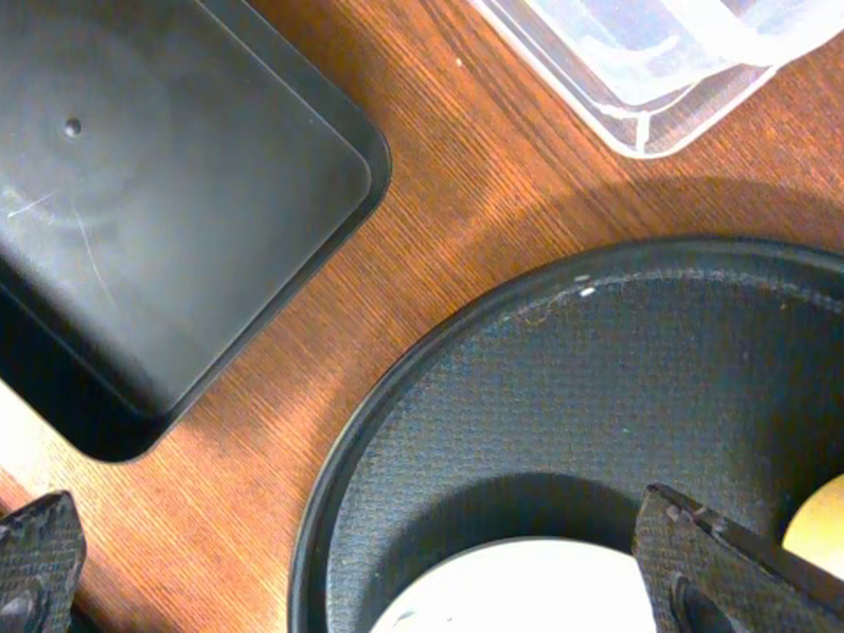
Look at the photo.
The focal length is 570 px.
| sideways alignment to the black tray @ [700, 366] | Right by 156 millimetres. |
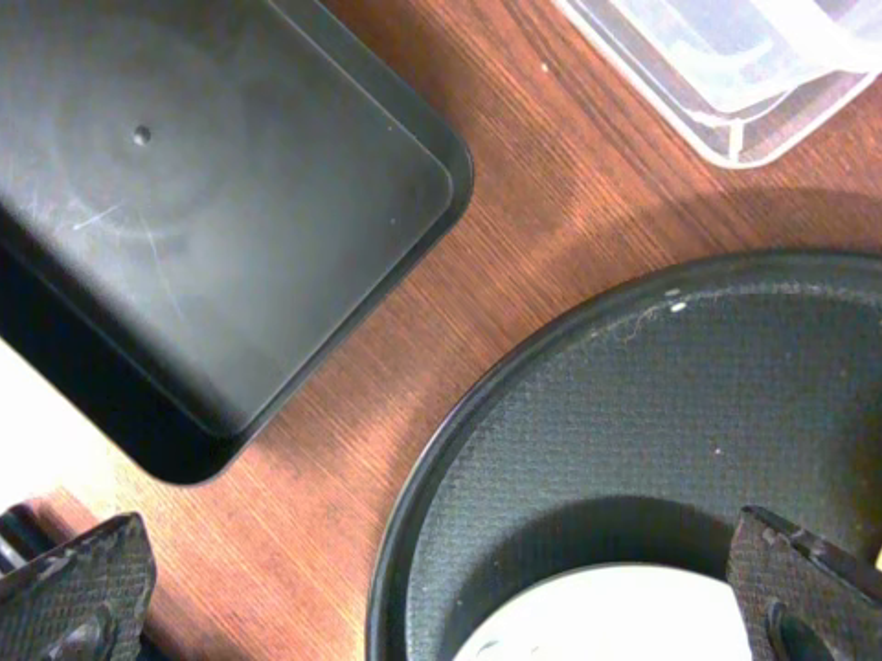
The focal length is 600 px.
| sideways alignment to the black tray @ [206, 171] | Left by 109 millimetres. |
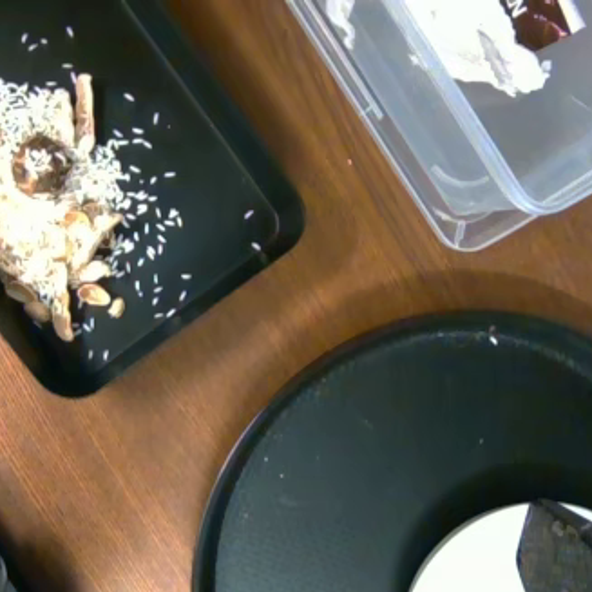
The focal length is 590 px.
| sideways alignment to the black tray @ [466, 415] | Right by 154 millimetres. |
